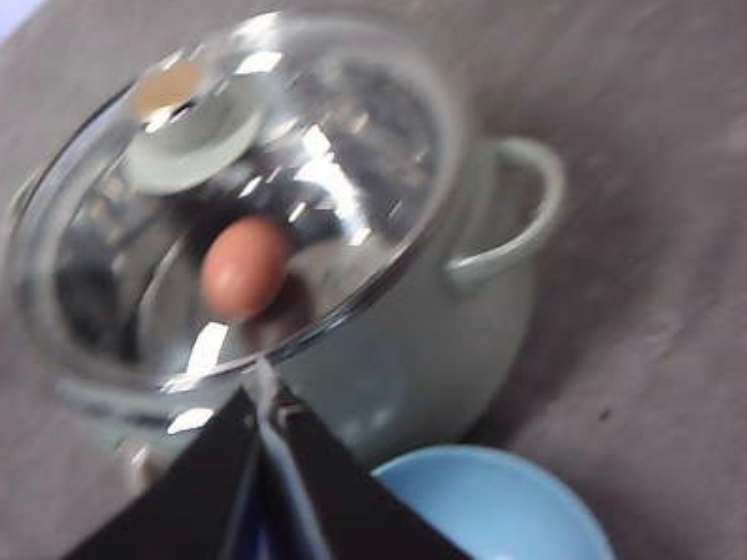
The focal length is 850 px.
If you cropped rows off the top of the photo one at a time, which of the lid at <315, 125> or the brown egg at <244, 263> would disappear first?
The lid.
If the brown egg at <244, 263> were set centered on the lid at <315, 125>, would some of the lid at <315, 125> still show around it when seen from above?
Yes.
Would it be wrong to call the lid at <315, 125> the smaller one compared with the brown egg at <244, 263>?
Yes.
